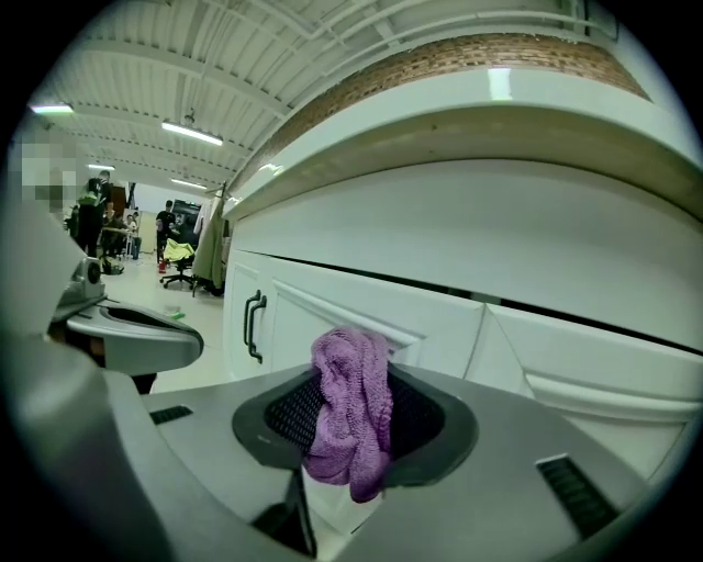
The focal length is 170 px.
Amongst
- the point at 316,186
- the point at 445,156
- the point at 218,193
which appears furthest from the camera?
the point at 218,193

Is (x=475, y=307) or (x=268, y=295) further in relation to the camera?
(x=268, y=295)

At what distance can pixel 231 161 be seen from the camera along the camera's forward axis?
2.80m

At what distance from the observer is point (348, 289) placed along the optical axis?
0.14 meters

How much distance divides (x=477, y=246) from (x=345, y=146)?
120 millimetres

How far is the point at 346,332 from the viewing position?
0.11 m

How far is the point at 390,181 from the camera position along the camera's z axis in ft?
0.40

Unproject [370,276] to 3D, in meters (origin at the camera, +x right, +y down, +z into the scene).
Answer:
(0.012, -0.006, 0.135)

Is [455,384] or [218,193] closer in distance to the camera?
[455,384]

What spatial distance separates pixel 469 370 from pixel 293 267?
0.20m

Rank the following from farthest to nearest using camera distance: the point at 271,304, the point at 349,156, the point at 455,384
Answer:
the point at 271,304 → the point at 349,156 → the point at 455,384

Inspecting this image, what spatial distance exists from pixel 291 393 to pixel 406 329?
3.15 inches

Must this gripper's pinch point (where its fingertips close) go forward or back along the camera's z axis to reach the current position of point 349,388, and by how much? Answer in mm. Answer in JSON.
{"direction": "back", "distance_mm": 23}

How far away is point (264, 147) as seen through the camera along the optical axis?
191.7 cm

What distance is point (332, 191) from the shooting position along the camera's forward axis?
166mm

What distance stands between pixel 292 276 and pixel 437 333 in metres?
0.17

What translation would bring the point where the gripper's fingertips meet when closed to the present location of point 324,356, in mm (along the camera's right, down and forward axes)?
(-12, -8, -10)

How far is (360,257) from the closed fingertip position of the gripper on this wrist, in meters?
0.08

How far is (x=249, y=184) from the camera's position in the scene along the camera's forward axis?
24.7 centimetres

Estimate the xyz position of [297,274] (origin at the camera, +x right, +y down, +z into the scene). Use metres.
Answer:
(-0.071, -0.011, 0.195)

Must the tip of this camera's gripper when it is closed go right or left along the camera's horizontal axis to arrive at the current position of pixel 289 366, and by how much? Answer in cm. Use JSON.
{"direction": "left", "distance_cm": 8.3}

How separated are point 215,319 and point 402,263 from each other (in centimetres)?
176.7

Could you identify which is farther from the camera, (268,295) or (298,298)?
(268,295)

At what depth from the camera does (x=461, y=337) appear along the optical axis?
0.09 m

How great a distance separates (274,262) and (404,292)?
0.21 metres

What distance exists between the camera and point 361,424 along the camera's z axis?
0.253ft

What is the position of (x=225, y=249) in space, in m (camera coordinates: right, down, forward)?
(-2.147, -0.563, 2.308)
